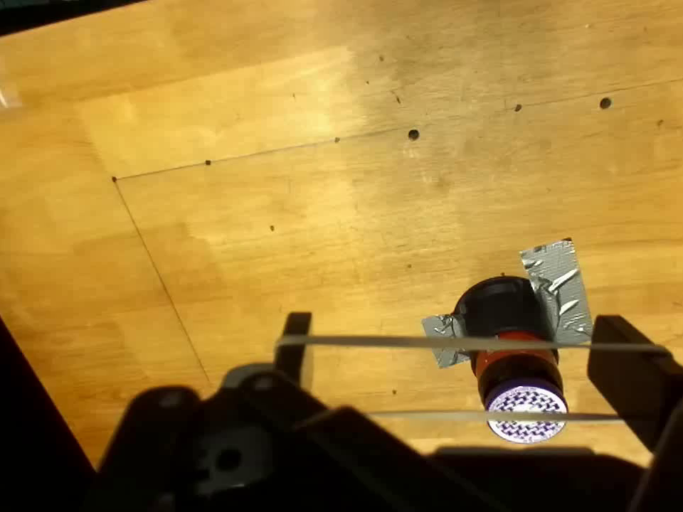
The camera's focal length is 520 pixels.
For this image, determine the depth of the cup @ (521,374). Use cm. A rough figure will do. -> 42 centimetres from the camera.
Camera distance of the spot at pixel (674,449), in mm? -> About 85 millimetres from the camera.
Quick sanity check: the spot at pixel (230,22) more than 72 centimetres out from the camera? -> nope
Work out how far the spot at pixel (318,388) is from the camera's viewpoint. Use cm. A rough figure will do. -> It's 63 centimetres away.
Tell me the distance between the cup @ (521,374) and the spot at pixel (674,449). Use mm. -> approx 349 millimetres
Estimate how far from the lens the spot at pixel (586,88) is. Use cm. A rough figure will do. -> Its depth is about 42 centimetres.
